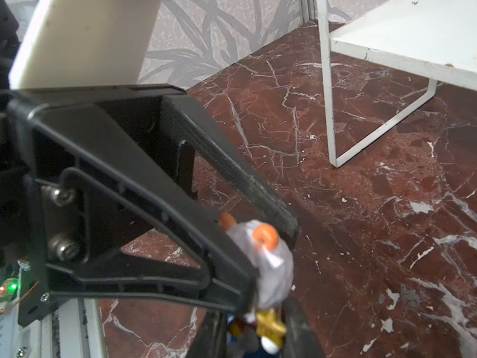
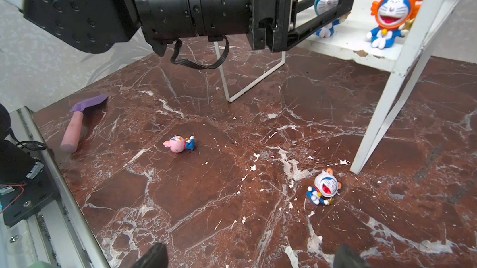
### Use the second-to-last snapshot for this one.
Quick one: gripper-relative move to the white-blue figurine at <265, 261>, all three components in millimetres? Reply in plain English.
My fingers reach the white-blue figurine at <265, 261> once I move 5 millimetres right, 24 millimetres up and 3 millimetres back.

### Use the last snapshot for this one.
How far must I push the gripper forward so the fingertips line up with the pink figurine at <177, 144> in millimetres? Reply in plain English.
The gripper's remaining advance to be level with the pink figurine at <177, 144> is 244 millimetres.

